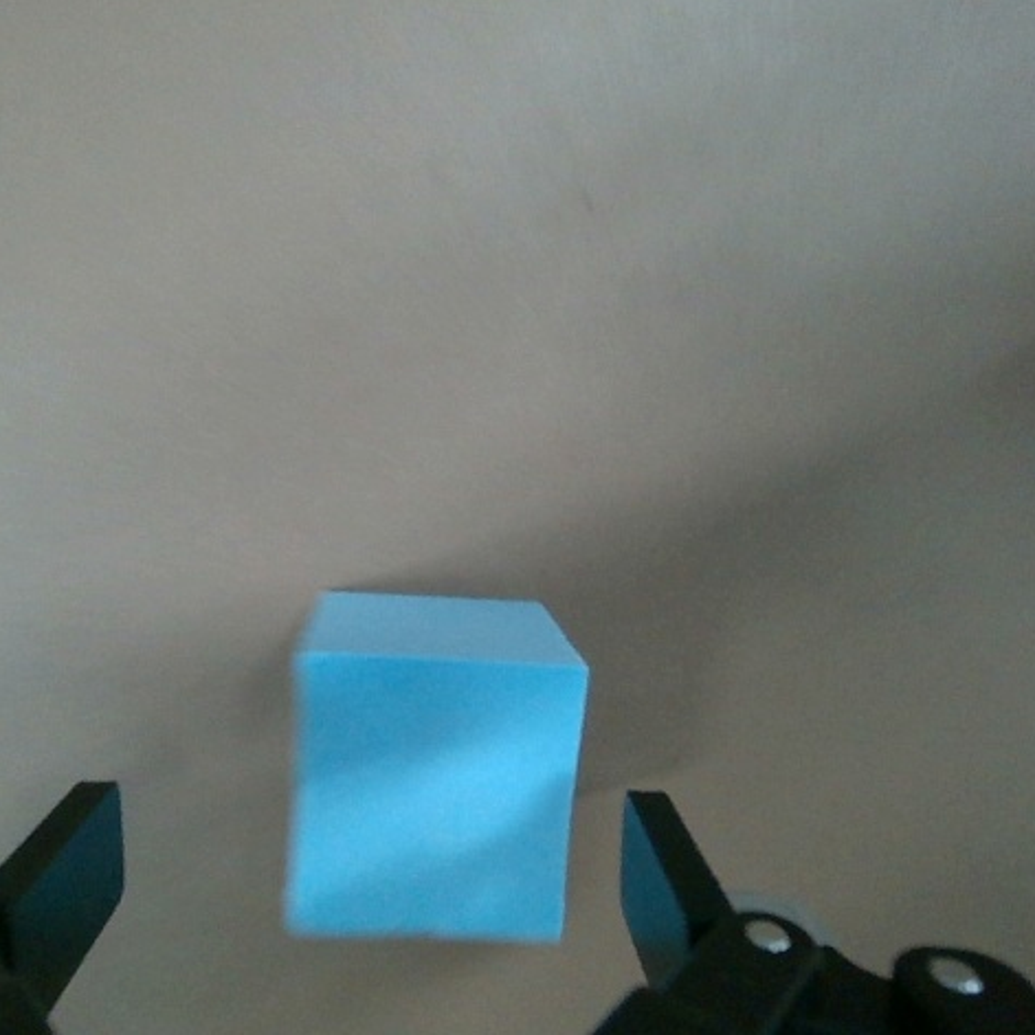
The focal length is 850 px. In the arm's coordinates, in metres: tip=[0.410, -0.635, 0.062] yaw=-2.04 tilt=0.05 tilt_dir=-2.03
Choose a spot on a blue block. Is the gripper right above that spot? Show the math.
Blue block: at (433, 772)
Spot straight below the gripper: (373, 832)
Offset right in the image: about 0.012 m
Offset up in the image: about 0.012 m
Image right, in the arm's axes = (cos(yaw), sin(yaw)) = (cos(-2.04), sin(-2.04)) = (-0.452, -0.892)
Image up, in the arm's axes = (-sin(yaw), cos(yaw)) = (0.892, -0.452)
Move = offset right * image right + offset up * image up = 0.012 * (-0.452, -0.892) + 0.012 * (0.892, -0.452) = (0.005, -0.016) m
New position = tip + move = (0.410, -0.635) + (0.005, -0.016) = (0.415, -0.651) m
Length of the move = sqrt(0.005^2 + (-0.016)^2) = 0.017 m
Lined up (within 0.02 m)? 0.017 < 0.02, so yes
